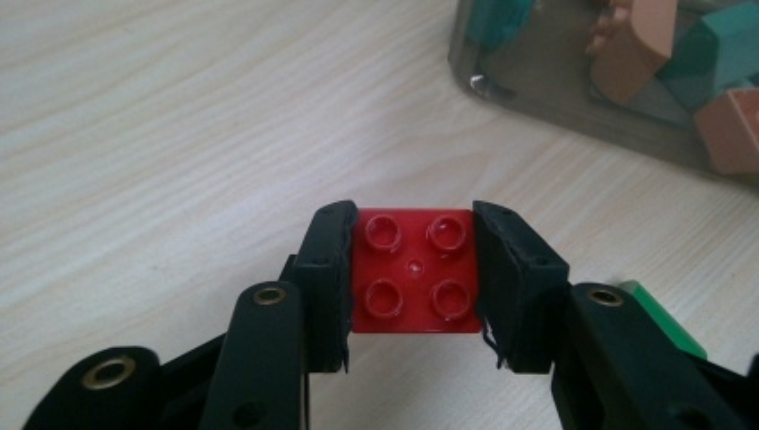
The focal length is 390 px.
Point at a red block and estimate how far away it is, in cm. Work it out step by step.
Position in the image: (414, 257)
Endpoints: (415, 210), (415, 332)
Size in the image = 332 - 210 = 122 px
Real size: about 3.3 cm
Distance = focal length * real size / size in the image = 390 * 3.3 / 122 = 10.5 cm
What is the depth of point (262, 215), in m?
0.16
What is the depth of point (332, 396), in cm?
13.9
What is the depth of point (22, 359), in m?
0.14
